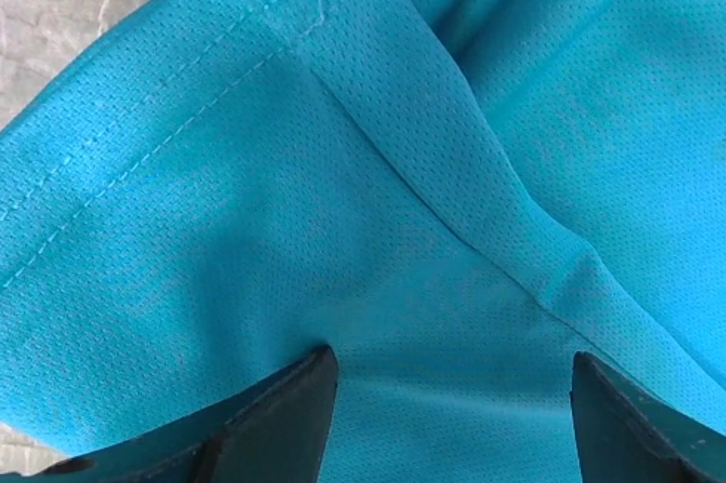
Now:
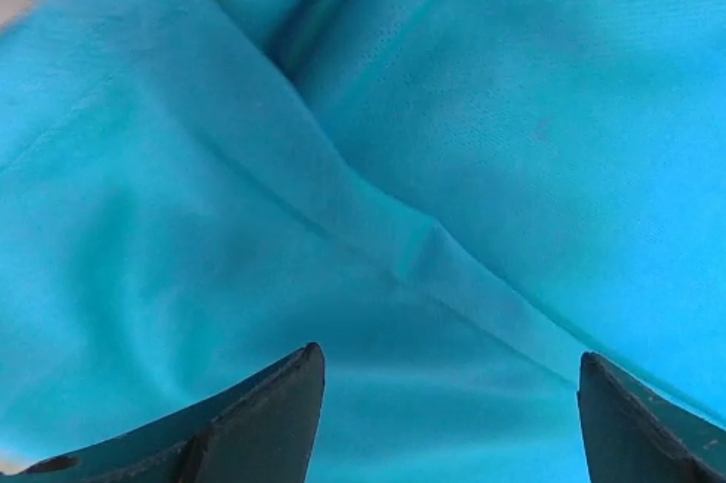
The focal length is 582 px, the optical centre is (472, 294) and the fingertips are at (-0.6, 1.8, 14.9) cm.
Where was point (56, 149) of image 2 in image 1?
[198, 137]
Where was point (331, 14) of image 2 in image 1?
[498, 5]
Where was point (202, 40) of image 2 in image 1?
[374, 18]
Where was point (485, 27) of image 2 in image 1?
[653, 37]
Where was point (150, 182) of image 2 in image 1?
[294, 179]
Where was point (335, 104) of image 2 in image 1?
[493, 109]
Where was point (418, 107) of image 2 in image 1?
[580, 118]
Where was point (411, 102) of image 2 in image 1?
[573, 113]
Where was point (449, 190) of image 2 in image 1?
[605, 212]
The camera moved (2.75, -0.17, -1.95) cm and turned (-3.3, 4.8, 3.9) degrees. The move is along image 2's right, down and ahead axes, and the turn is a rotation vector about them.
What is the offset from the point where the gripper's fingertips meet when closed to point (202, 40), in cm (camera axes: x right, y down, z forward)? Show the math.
In image 1: (374, 18)
Lens distortion: small
Corrected for the turn = (374, 18) rotated by (3.3, -4.8, -3.9) degrees = (298, -21)
Disparity in x = 298 - 202 = 96 px
Pixels from centre = 298 - 472 = -174 px
Depth = (focal length * move right - pixels from centre * move ahead) / disparity = (582 * 2.75 - (-174) * (-1.95)) / 96 = (1600.5 - 339.3) / 96 = 1261.2 / 96 = 13.1 cm
Right of the camera = (x - centre x) * depth / focal length = (202 - 472) * 13.1 / 582 = -6.1 cm
Down from the camera = (y - centre y) * depth / focal length = (40 - 294) * 13.1 / 582 = -5.7 cm
From the fingertips = (right, down, depth) - fingertips = (-6.1, -5.7, 13.1) - (-0.6, 1.8, 14.9) = (-5.5, -7.5, -1.8) cm
Between the fingers? no
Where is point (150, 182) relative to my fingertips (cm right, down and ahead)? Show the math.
In image 1: (294, 179)
Lens distortion: small
Corrected for the turn = (294, 179) rotated by (3.3, -4.8, -3.9) degrees = (227, 154)
Disparity in x = 227 - 150 = 77 px
Pixels from centre = 227 - 472 = -245 px
Depth = (focal length * move right - pixels from centre * move ahead) / disparity = (582 * 2.75 - (-245) * (-1.95)) / 77 = (1600.5 - 477.75) / 77 = 1122.75 / 77 = 14.6 cm
Right of the camera = (x - centre x) * depth / focal length = (150 - 472) * 14.6 / 582 = -8.1 cm
Down from the camera = (y - centre y) * depth / focal length = (182 - 294) * 14.6 / 582 = -2.8 cm
From the fingertips = (right, down, depth) - fingertips = (-8.1, -2.8, 14.6) - (-0.6, 1.8, 14.9) = (-7.5, -4.6, -0.3) cm
Between the fingers? no
